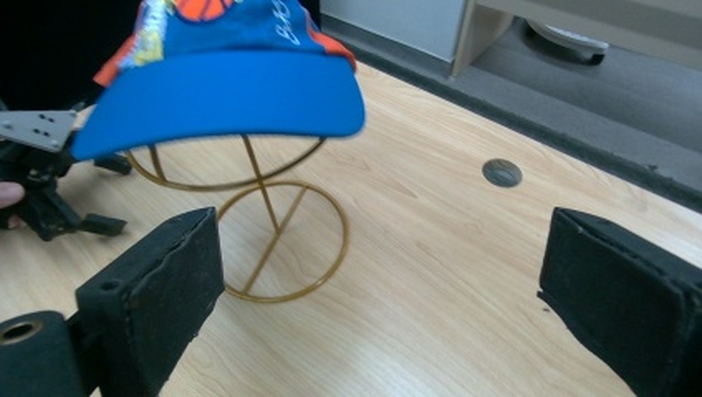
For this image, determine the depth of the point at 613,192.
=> about 17.1 inches
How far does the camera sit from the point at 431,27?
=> about 58.7 inches
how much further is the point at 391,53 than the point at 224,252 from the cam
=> about 51.0 inches
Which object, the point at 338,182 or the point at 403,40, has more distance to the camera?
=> the point at 403,40
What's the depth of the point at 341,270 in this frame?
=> about 14.8 inches
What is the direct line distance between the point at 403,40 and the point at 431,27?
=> about 6.4 inches
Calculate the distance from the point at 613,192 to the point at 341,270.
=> about 13.5 inches
